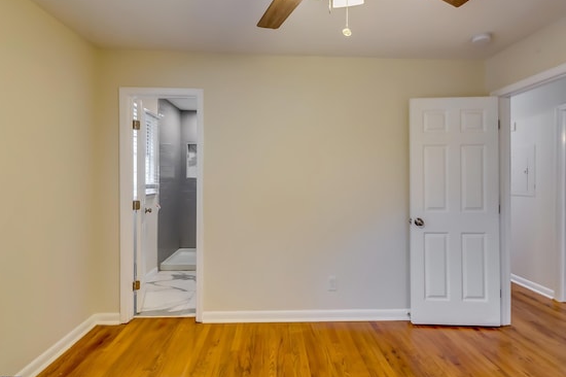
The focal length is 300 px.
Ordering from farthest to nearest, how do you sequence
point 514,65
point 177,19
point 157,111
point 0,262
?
point 157,111 > point 514,65 > point 177,19 > point 0,262

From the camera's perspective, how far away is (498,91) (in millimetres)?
2581

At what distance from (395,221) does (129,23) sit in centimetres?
273

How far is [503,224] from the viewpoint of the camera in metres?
2.62

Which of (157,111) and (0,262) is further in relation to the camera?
(157,111)

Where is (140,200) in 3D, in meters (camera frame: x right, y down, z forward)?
(-1.35, 0.11, 2.81)

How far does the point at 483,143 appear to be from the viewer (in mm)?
2570

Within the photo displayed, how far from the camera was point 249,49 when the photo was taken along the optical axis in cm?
254

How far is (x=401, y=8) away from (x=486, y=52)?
3.95ft

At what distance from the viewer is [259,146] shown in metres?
2.69

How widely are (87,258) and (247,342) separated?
1.54 meters

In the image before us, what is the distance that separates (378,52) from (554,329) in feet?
9.34

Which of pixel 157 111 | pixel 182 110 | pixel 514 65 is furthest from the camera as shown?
pixel 182 110

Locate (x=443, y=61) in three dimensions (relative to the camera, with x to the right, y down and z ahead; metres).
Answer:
(1.51, -1.21, 2.74)

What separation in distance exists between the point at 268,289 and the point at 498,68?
9.46ft

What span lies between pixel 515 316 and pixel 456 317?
68cm

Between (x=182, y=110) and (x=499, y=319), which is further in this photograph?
(x=182, y=110)

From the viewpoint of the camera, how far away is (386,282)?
9.10 feet

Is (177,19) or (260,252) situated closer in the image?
(177,19)

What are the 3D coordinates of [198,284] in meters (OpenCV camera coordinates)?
(-0.77, 0.86, 2.70)

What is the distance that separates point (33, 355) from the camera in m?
1.99

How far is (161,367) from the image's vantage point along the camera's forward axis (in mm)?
2067

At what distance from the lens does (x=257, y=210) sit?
2714mm
